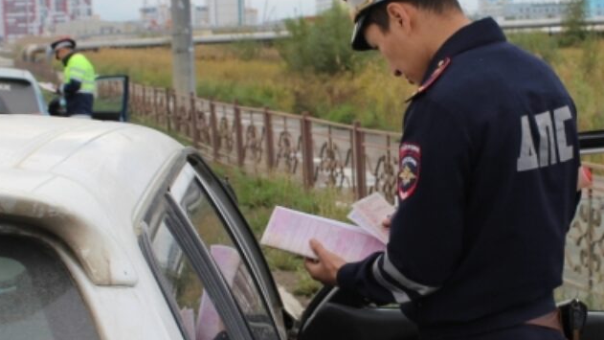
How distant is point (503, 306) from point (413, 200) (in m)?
0.33

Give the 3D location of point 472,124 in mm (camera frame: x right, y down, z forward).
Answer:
(378, -102, 2920)

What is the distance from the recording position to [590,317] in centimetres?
362

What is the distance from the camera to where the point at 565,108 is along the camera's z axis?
10.2 feet

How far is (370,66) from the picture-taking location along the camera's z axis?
1277 inches

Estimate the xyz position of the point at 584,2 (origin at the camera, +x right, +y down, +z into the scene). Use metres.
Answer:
(8.23, -4.89, 38.27)

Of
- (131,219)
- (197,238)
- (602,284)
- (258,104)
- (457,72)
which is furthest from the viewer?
(258,104)

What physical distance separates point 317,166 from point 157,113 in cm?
1193

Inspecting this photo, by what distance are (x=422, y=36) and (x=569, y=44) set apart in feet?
116

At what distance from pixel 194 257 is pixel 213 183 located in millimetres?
1328

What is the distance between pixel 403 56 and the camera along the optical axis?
10.4 feet

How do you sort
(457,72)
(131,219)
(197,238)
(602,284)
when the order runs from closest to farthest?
(131,219) < (197,238) < (457,72) < (602,284)

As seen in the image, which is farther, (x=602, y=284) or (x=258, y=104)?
(x=258, y=104)

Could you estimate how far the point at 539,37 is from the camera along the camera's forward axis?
121ft

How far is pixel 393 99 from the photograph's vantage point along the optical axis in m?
27.3

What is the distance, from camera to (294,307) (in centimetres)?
499

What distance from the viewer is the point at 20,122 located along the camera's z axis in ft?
8.59

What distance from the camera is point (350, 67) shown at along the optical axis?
33423 mm

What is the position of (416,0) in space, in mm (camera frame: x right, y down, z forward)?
(273, -403, 3142)

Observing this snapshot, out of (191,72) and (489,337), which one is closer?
(489,337)

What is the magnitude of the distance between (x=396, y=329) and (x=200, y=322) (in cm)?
150

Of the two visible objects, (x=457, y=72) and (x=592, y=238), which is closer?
(x=457, y=72)

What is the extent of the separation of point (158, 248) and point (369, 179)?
10.3 metres
